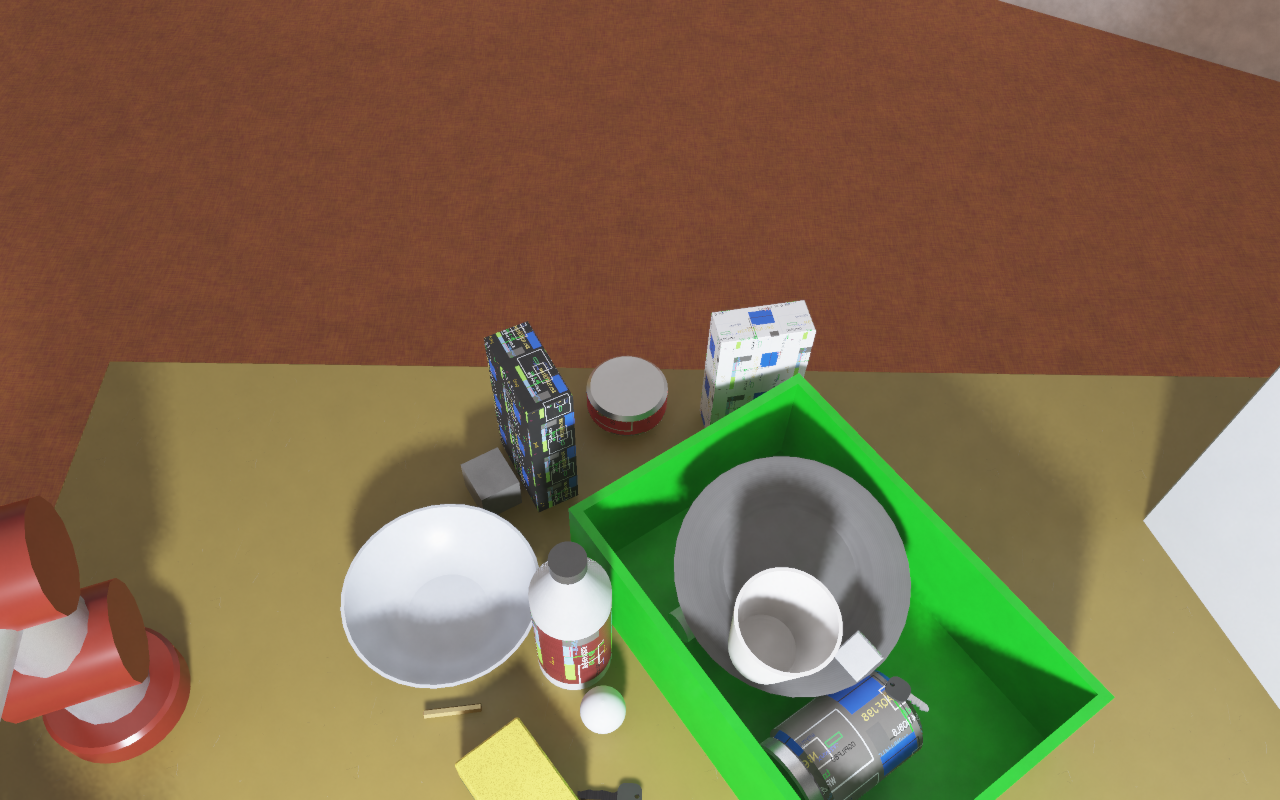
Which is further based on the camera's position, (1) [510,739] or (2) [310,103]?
(2) [310,103]

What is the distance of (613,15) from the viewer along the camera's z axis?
280.1 cm

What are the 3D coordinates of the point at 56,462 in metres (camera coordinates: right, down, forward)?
(-1.115, 0.119, 1.938)

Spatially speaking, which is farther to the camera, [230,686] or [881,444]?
[881,444]

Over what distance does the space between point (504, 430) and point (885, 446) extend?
1.298 feet

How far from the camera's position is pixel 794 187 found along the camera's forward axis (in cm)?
242.3

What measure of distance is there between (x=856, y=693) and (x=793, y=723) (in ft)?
0.188

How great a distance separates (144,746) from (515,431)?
0.410 m

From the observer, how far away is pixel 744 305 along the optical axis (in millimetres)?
2206

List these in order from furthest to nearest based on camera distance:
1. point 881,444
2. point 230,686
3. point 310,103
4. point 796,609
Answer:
point 310,103, point 881,444, point 230,686, point 796,609

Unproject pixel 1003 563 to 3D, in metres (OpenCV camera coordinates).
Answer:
(0.353, 0.159, 0.986)

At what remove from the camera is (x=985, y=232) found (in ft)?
7.712

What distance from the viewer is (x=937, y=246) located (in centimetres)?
232.1

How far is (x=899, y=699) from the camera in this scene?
32.13 inches

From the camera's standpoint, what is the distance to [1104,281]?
2.271 m

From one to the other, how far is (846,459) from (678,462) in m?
0.160

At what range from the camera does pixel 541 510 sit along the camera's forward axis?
1.005 metres
